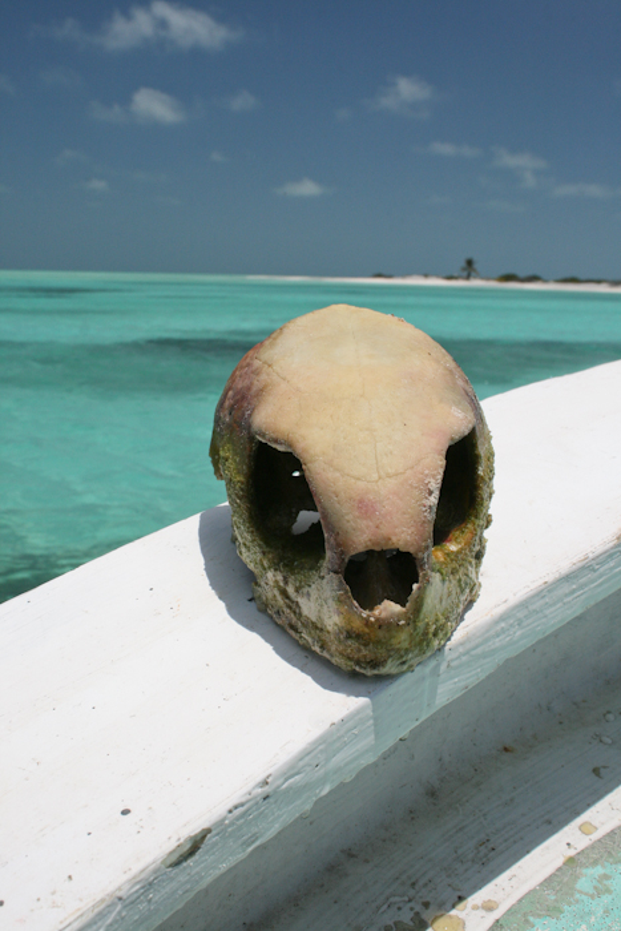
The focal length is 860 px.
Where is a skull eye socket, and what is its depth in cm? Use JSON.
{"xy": [285, 506], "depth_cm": 42.3}
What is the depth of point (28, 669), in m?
0.375
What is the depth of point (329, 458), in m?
0.336
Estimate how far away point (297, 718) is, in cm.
34.1
